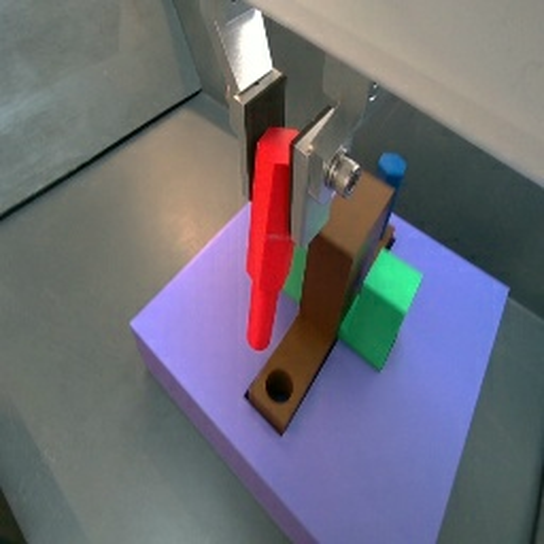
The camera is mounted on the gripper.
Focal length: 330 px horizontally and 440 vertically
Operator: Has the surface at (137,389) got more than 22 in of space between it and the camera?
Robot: no
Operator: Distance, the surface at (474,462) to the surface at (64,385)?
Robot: approx. 13.7 in
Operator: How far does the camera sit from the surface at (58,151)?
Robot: approx. 16.2 in
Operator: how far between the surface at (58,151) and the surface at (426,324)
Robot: approx. 17.3 in
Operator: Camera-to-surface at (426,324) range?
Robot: approx. 10.6 in
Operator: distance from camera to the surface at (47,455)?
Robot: approx. 10.1 in
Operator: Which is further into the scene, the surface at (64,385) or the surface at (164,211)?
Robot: the surface at (164,211)
